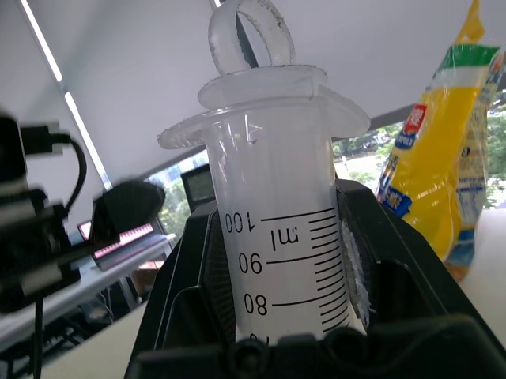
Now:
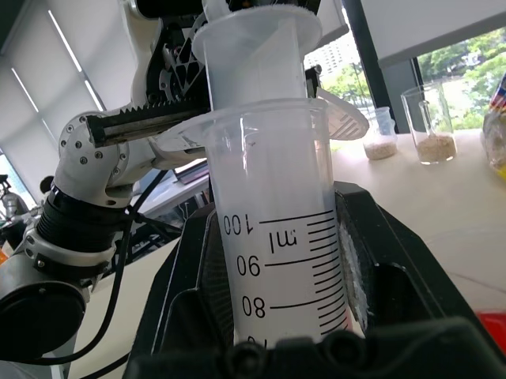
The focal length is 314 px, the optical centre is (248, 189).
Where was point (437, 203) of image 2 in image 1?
hidden
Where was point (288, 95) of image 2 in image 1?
moved
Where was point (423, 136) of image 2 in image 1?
hidden
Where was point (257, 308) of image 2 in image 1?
moved
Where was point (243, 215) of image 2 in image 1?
moved
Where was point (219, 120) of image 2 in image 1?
moved
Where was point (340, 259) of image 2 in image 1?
on the gripper
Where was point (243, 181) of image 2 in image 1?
moved
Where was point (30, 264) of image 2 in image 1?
out of view
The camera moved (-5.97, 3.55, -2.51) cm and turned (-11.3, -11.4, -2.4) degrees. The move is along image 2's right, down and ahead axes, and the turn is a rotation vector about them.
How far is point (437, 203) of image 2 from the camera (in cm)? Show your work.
Same point in image 1: hidden, so can't triangulate
Estimated depth: about 42.1 cm
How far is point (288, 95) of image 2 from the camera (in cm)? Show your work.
Same point in image 1: it moved, so can't triangulate
Estimated depth: about 8.0 cm
